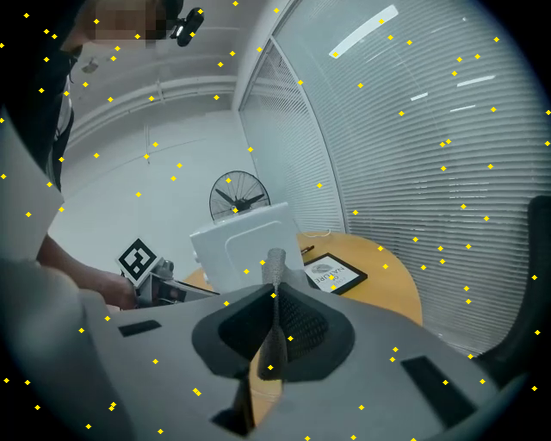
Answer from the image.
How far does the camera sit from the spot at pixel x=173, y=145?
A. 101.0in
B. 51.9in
B. 51.9in

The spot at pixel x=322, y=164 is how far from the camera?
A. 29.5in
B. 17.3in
A. 29.5in

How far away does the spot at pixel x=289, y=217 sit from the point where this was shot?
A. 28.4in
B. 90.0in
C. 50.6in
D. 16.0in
D. 16.0in

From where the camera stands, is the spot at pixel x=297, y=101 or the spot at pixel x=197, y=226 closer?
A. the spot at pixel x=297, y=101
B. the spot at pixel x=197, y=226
A. the spot at pixel x=297, y=101

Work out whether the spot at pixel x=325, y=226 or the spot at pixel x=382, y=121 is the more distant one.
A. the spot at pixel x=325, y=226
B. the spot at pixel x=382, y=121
A. the spot at pixel x=325, y=226

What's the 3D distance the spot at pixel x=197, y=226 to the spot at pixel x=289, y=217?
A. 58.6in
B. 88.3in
A. 58.6in

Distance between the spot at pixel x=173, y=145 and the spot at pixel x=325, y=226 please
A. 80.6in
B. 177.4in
A. 80.6in

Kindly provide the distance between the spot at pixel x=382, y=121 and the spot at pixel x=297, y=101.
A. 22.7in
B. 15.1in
A. 22.7in

